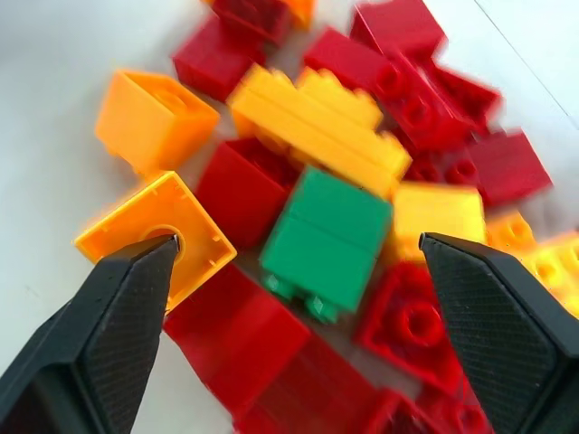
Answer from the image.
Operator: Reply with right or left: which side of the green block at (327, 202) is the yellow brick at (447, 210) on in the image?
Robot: right
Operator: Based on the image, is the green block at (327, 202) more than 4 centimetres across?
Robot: no
